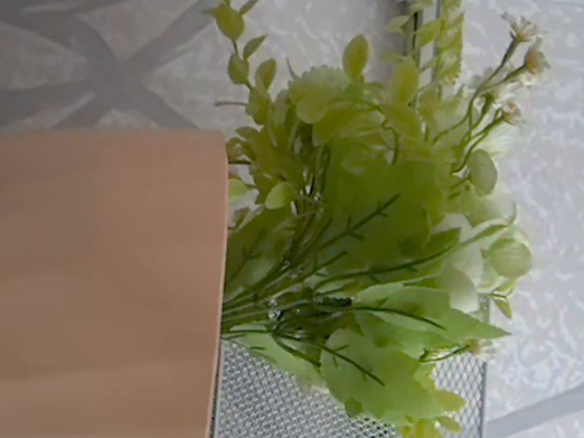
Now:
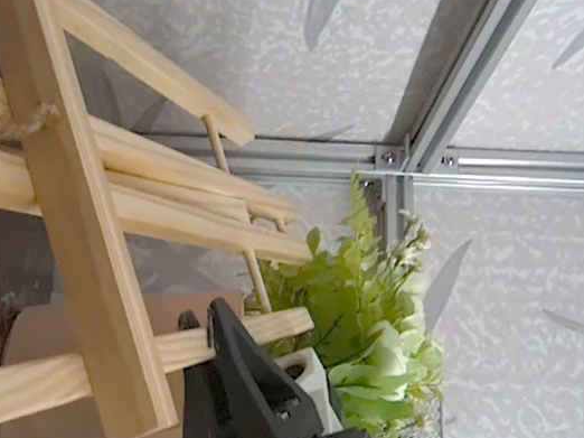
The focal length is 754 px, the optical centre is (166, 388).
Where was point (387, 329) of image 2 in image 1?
[462, 226]
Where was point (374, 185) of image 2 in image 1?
out of view
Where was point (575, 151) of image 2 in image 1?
out of view
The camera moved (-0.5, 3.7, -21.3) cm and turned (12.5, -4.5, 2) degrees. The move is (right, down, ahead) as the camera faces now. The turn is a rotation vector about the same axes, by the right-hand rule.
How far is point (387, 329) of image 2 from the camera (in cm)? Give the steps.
Match in image 1: (462, 226)
Lens distortion: small, but non-square pixels can throw off triangulation
Depth by eye ≈ 54.9 cm
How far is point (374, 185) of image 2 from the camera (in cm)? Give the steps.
Match in image 1: out of view, so can't triangulate
Depth by eye ≈ 83.4 cm
